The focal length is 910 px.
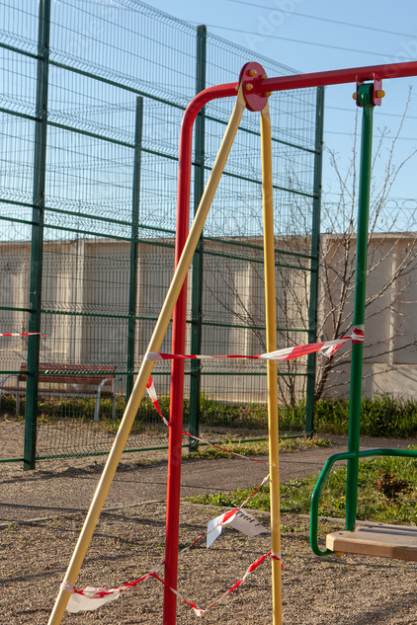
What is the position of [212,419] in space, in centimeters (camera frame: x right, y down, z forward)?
(5, 123, 1046)

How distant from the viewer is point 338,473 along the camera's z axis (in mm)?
7549

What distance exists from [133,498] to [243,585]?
2.34 meters

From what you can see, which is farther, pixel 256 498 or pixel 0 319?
pixel 0 319

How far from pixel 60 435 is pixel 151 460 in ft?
3.21

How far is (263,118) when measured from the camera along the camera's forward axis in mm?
3865

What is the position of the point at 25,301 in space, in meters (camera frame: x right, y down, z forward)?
(-2.83, -0.17, 14.04)

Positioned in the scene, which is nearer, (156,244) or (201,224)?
(201,224)

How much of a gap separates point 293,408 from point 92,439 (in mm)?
3545

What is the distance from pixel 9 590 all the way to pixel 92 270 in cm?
668

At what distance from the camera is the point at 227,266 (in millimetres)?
11138

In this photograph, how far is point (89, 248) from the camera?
40.0 ft

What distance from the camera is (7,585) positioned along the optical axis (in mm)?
4388

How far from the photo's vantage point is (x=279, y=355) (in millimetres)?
3352

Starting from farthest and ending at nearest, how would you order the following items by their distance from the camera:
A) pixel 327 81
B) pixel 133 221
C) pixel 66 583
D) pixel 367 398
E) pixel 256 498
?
pixel 367 398, pixel 133 221, pixel 256 498, pixel 327 81, pixel 66 583

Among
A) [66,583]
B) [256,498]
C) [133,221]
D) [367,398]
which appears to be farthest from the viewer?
[367,398]

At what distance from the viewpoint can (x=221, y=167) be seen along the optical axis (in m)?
3.41

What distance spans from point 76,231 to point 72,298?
231cm

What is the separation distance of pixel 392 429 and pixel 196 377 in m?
3.94

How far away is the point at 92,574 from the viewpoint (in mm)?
4593

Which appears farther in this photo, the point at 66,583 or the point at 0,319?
the point at 0,319

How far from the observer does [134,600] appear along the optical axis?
13.9ft

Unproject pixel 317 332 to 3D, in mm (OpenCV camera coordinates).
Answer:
(1408, 257, 11798)
